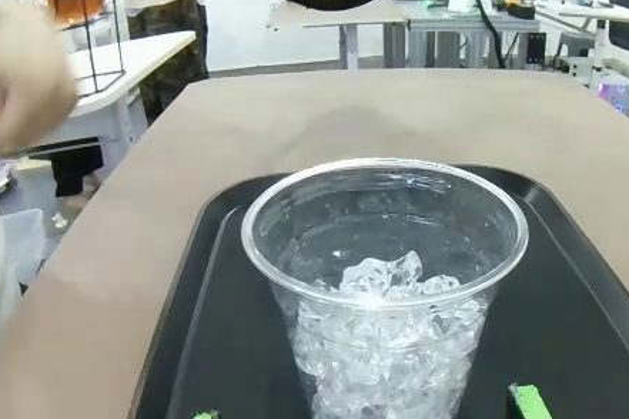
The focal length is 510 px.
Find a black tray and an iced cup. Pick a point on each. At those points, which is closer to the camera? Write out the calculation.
Black tray: at (566, 332), depth ≈ 27.7 cm
Iced cup: at (385, 254), depth ≈ 20.9 cm
Depths: 20.9 < 27.7
Answer: iced cup
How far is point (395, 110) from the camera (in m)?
0.574
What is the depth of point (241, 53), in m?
3.457
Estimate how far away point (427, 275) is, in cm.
20.7
